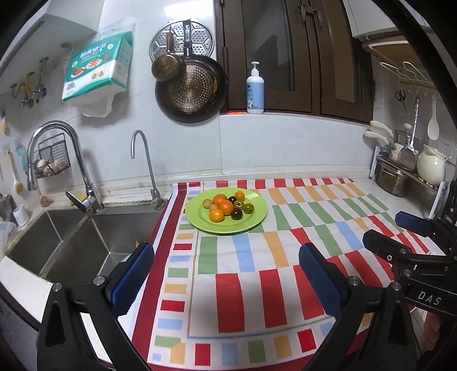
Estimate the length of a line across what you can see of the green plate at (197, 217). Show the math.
Real size ≈ 21.4 cm
Edges: (185, 210), (266, 210)
Size in pixels = 266 − 185 = 81 px
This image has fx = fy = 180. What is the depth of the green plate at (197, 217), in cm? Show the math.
Distance = focal length × real size ÷ size in pixels = 180 × 21.4 ÷ 81 = 47.6 cm
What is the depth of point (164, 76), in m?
0.37
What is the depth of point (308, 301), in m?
0.23
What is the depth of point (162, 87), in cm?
42.4
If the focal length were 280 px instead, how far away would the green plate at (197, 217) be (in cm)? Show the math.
Distance = focal length × real size ÷ size in pixels = 280 × 21.4 ÷ 81 = 74.0 cm
